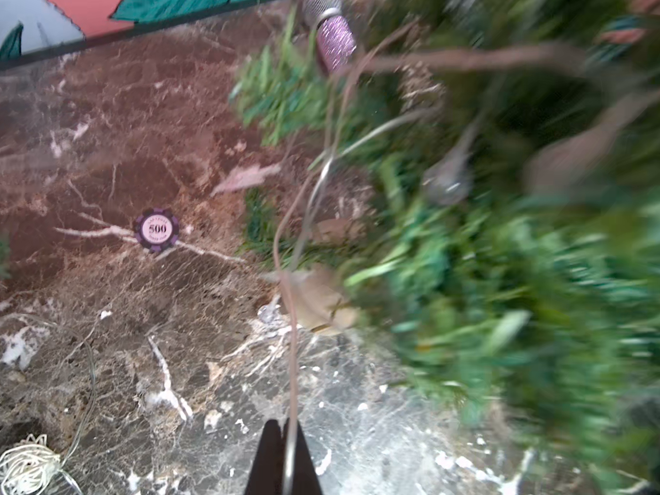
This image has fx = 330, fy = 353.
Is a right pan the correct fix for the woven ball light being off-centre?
no
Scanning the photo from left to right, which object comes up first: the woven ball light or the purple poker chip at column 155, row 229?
the woven ball light
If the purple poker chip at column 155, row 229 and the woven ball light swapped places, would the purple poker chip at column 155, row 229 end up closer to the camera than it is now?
yes
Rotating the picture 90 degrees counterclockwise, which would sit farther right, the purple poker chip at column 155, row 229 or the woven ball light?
the woven ball light
